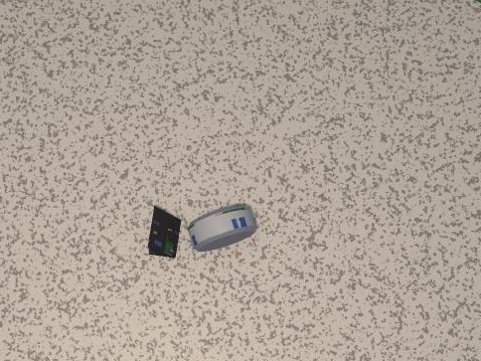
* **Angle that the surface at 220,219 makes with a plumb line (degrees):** 86
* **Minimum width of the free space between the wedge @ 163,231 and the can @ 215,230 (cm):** 2.4
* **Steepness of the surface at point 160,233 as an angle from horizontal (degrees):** 61
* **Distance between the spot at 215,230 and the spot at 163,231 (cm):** 8.1
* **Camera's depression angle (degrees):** 75
